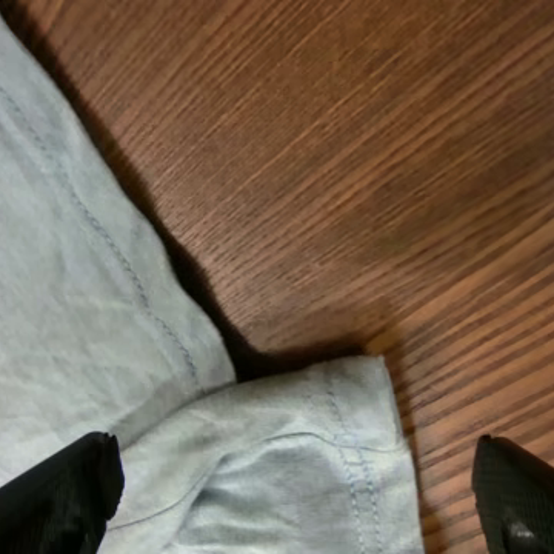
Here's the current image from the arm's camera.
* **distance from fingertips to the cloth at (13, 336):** 0.125m
